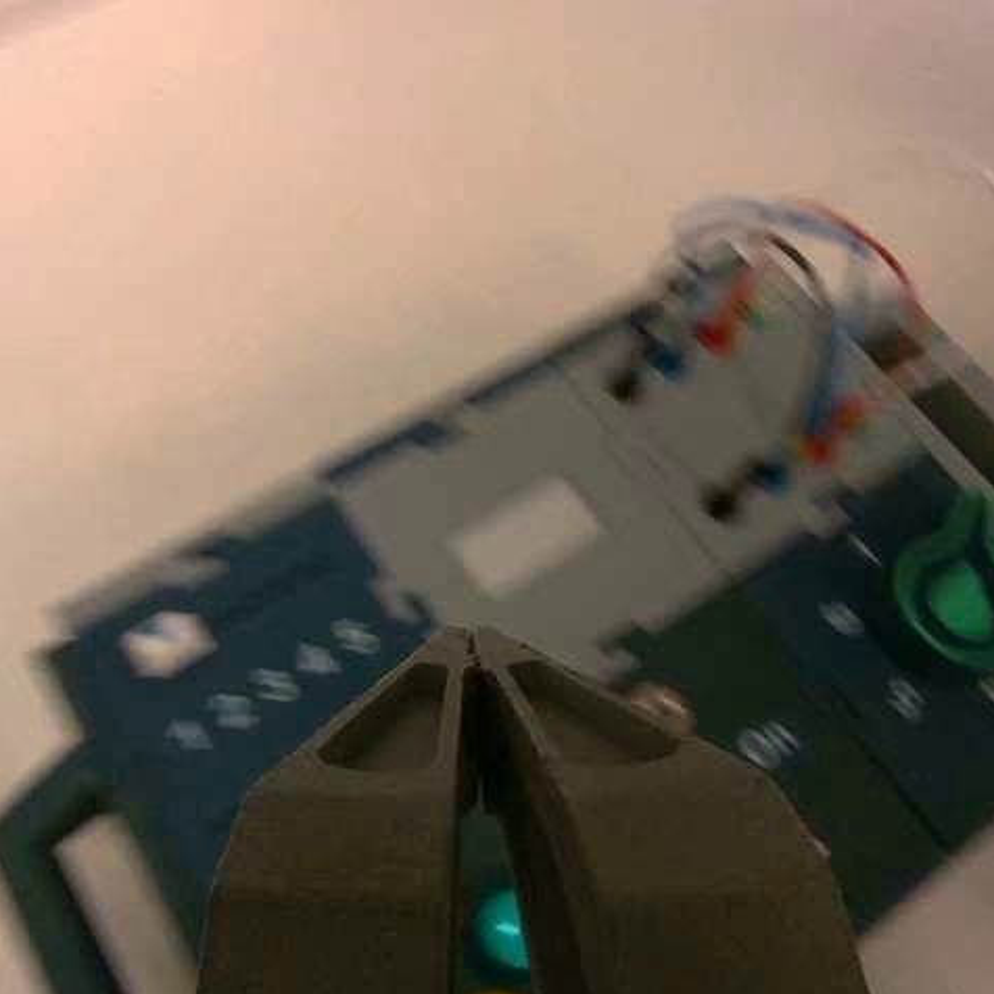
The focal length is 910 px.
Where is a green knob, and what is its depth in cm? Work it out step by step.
Position in the image: (957, 583)
Edge pixels: (934, 532), (991, 673)
Size in pixels = √((991 − 934)² + (673 − 532)²) = 152 px
True size ≈ 4.8 cm
Distance from the camera = focal length × true size / size in pixels = 910 × 4.8 / 152 = 28.7 cm
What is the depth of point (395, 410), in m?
0.43
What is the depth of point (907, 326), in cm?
36.3
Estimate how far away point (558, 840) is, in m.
0.09
